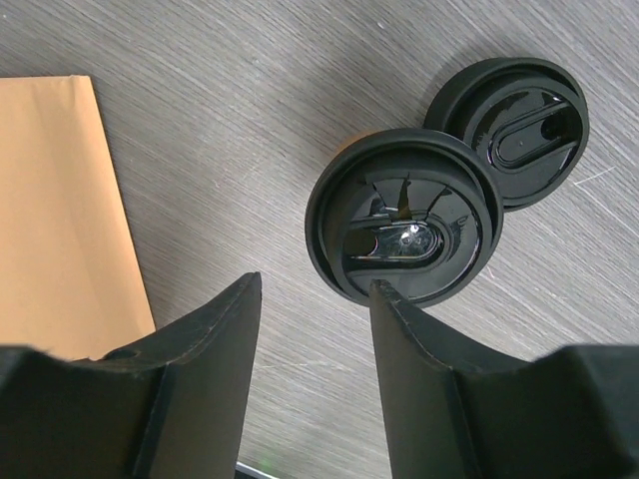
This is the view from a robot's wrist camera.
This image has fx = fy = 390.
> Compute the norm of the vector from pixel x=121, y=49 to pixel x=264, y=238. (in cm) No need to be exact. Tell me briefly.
The distance separating pixel x=121, y=49 and pixel x=264, y=238 is roughly 14cm.
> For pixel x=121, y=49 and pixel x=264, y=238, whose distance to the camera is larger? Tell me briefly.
Out of pixel x=121, y=49 and pixel x=264, y=238, the one further from the camera is pixel x=264, y=238.
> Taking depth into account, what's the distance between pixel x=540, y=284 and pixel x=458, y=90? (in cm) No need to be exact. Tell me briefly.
Pixel x=540, y=284 and pixel x=458, y=90 sit about 17cm from each other.
